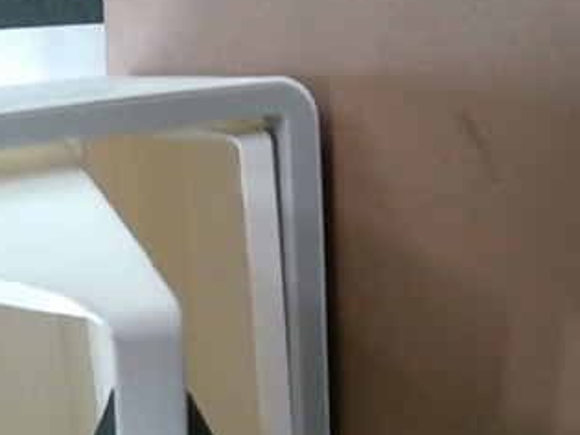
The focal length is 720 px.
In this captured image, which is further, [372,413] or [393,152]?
[372,413]

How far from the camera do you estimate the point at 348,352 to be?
26.6cm

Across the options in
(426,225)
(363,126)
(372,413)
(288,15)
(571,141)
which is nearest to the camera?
(571,141)

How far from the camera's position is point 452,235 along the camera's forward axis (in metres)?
0.198

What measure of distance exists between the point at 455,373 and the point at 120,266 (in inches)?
4.22

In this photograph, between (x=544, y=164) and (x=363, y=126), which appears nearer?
(x=544, y=164)

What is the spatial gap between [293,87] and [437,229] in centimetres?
7.4

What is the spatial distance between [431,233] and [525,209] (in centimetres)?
3.9

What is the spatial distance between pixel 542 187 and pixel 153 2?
0.358 metres

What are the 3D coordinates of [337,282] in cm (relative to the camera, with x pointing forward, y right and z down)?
(26.6, 1.7, 2.4)

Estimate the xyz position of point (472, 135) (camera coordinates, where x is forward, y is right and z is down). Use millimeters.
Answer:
(184, 45, -21)

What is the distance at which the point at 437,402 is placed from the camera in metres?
0.217

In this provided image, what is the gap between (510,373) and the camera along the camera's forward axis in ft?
0.604

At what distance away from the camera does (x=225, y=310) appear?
0.284m

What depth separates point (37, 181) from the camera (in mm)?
205

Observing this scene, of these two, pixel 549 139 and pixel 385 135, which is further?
pixel 385 135

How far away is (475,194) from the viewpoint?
187 millimetres

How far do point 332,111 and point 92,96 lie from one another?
0.084 metres

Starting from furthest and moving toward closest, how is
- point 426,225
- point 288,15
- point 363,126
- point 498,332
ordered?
point 288,15
point 363,126
point 426,225
point 498,332

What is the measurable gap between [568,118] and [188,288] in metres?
0.182

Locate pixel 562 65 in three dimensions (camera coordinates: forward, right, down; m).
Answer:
(0.154, 0.056, -0.032)

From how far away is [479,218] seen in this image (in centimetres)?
18.7

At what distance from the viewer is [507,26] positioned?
167 mm
